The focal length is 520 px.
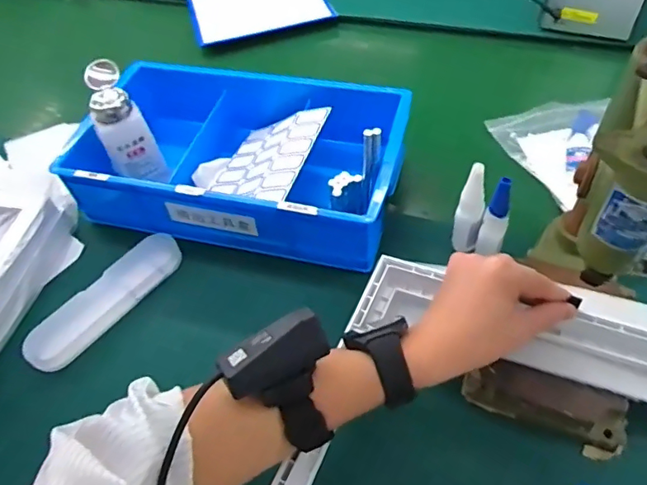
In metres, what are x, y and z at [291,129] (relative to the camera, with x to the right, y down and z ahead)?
(-0.036, -0.128, 0.589)

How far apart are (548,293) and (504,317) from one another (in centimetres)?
4.9

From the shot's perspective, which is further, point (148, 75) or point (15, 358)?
point (148, 75)

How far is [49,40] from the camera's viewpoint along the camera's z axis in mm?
1052

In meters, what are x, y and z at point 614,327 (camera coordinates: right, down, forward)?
(0.230, 0.067, 0.411)

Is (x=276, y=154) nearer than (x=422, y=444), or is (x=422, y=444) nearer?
(x=422, y=444)

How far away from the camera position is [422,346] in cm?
37.4

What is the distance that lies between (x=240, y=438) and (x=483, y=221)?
11.91 inches

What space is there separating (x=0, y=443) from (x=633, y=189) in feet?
1.82

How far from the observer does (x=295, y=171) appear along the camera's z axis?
1.748 ft

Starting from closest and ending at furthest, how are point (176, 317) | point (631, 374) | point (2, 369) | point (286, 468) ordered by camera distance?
1. point (286, 468)
2. point (631, 374)
3. point (2, 369)
4. point (176, 317)

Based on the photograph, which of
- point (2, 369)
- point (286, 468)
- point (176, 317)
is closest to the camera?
point (286, 468)

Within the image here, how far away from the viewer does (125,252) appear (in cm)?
55.8

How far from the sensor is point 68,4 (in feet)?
3.39

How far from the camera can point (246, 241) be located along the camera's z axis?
56.9 cm

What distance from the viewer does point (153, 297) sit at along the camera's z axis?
1.834 feet

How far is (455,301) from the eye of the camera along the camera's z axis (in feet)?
1.26

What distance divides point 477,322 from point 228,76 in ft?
1.37

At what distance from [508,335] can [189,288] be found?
35.9cm

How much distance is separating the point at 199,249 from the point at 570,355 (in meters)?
0.39

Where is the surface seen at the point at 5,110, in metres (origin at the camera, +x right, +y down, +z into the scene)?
(-0.621, -0.257, 1.015)

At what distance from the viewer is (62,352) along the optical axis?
503 millimetres

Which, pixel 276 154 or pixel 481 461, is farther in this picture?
pixel 276 154
